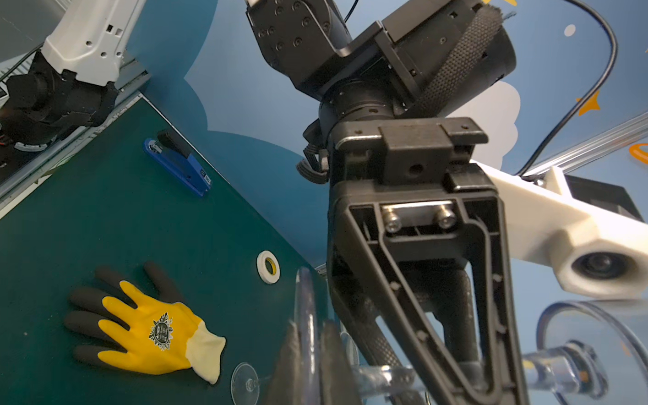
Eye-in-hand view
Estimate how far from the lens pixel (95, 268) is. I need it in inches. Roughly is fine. roughly 16 in
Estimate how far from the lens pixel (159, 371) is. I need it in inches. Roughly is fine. roughly 17 in
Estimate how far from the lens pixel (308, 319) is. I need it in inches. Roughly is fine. roughly 4 in
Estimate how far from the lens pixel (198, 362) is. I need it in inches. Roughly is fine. roughly 19 in
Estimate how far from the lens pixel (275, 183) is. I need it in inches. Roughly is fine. roughly 32 in
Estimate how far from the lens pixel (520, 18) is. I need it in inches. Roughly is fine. roughly 24 in
